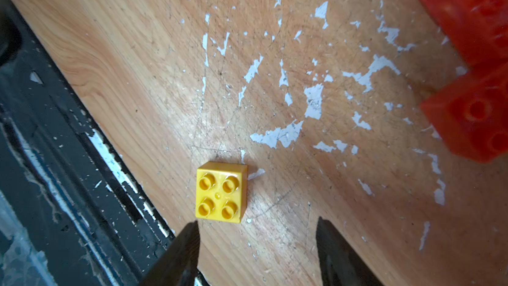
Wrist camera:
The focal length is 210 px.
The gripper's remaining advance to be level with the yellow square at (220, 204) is 3.6 centimetres.
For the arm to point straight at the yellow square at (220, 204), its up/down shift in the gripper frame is 2.3 centimetres down.
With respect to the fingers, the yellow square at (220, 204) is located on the left.
